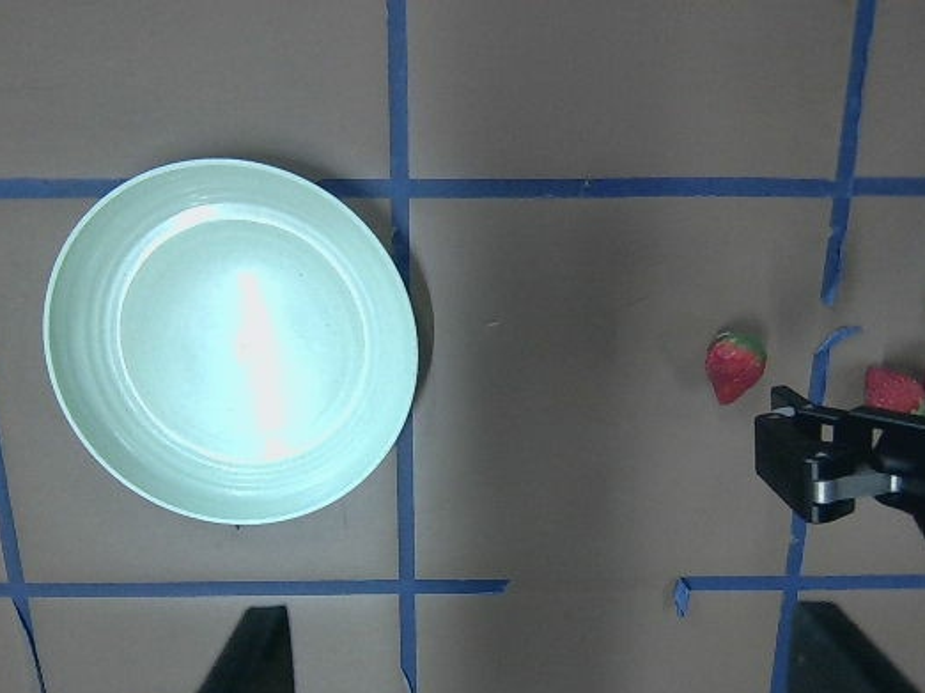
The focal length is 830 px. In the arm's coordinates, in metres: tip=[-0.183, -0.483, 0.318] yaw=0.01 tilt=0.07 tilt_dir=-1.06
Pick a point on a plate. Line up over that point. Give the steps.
Plate: at (229, 335)
Going straight down, the gripper lands at: (491, 340)
Offset right in the picture: about -0.145 m
Offset up in the picture: about 0.006 m
Picture right, in the arm's axes = (cos(yaw), sin(yaw)) = (cos(0.01), sin(0.01)) = (1.000, 0.010)
Picture up, in the arm's axes = (-sin(yaw), cos(yaw)) = (-0.010, 1.000)
Move = offset right * picture right + offset up * picture up = -0.145 * (1.000, 0.010) + 0.006 * (-0.010, 1.000) = (-0.145, 0.005) m
New position = tip + move = (-0.183, -0.483) + (-0.145, 0.005) = (-0.328, -0.478) m
Length of the move = sqrt((-0.145)^2 + 0.005^2) = 0.145 m
Lined up already (within 0.02 m)? 0.145 >= 0.02, so no
